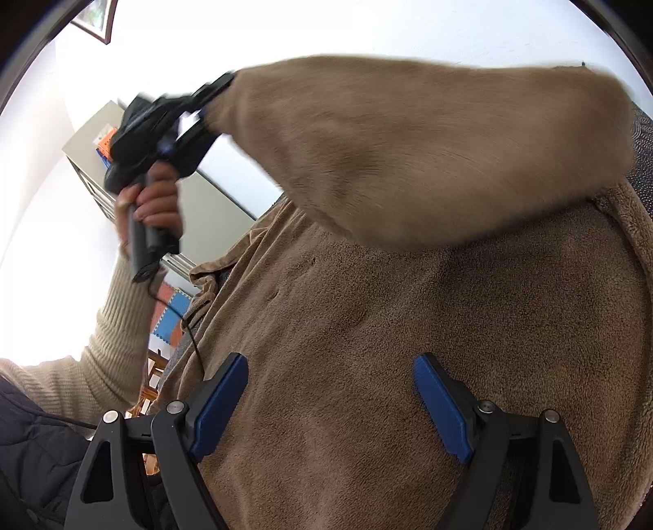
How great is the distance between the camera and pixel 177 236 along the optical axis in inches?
8.64

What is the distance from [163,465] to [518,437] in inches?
3.76

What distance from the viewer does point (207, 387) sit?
8.5cm

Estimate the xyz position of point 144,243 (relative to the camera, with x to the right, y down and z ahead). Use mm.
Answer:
(-169, -34, 187)

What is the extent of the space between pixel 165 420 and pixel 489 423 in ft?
0.323

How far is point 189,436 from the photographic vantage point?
0.186 feet

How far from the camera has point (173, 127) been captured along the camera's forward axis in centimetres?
16.3

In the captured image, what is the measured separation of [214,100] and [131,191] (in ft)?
0.382

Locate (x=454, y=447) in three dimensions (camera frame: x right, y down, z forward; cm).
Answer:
(4.0, 5.3, 5.9)

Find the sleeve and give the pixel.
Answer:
(428, 151)

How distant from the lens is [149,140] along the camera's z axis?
6.12 inches

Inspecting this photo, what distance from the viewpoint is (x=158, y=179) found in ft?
0.611

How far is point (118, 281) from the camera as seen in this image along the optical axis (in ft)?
0.701

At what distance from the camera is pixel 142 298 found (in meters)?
0.225
